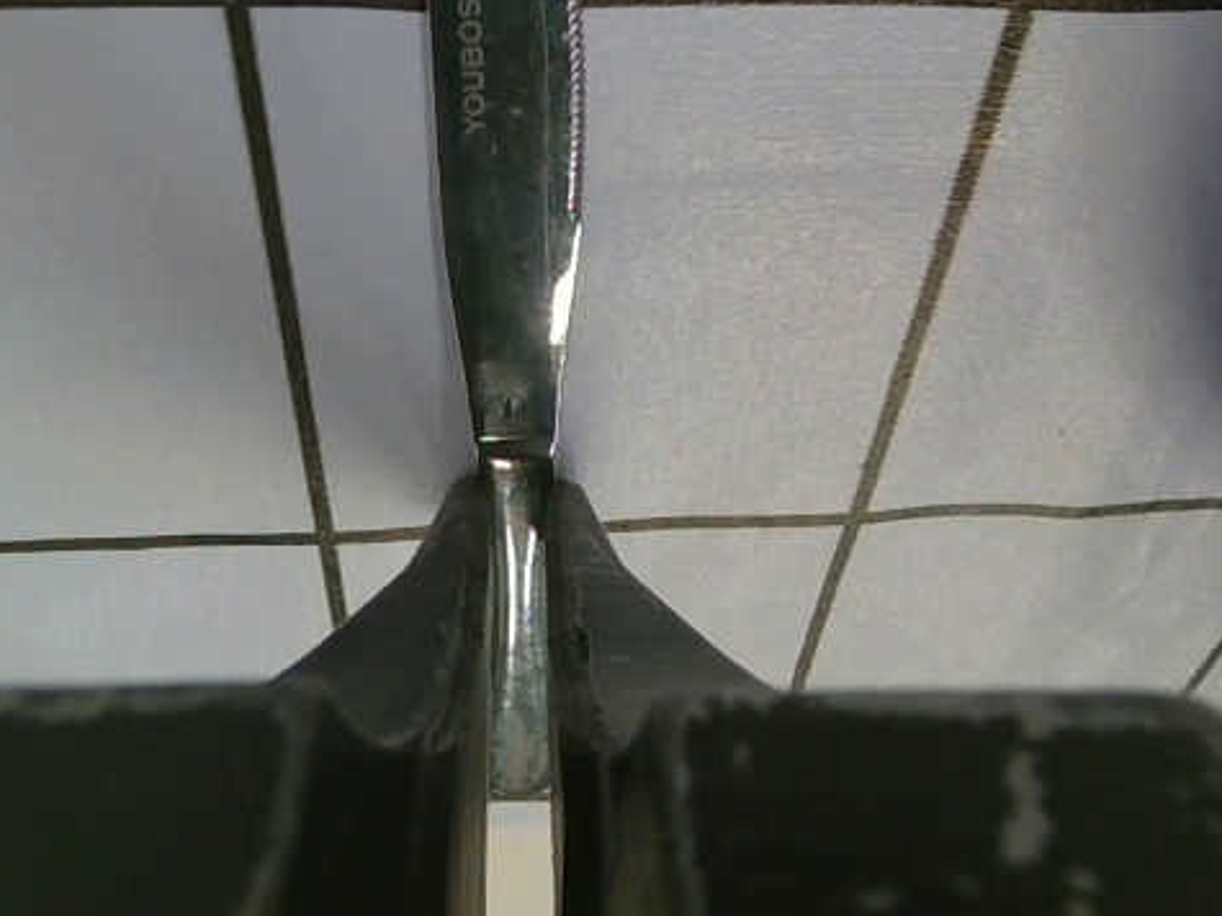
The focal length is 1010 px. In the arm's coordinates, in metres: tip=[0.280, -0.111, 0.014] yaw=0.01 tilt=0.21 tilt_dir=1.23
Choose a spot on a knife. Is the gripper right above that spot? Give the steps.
Knife: pixel (508, 52)
Spot straight below the gripper: (520, 507)
Gap right in the image: about 0.000 m
Gap up in the image: about 0.070 m
Image right, in the arm's axes = (cos(yaw), sin(yaw)) = (cos(0.01), sin(0.01)) = (1.000, 0.010)
Image up, in the arm's axes = (-sin(yaw), cos(yaw)) = (-0.010, 1.000)
Move = gap right * image right + gap up * image up = 0.000 * (1.000, 0.010) + 0.070 * (-0.010, 1.000) = (-0.001, 0.070) m
New position = tip + move = (0.280, -0.111) + (-0.001, 0.070) = (0.279, -0.041) m
Length of the move = sqrt((-0.001)^2 + 0.070^2) = 0.070 m
Lined up (within 0.02 m)? 0.070 >= 0.02, so no
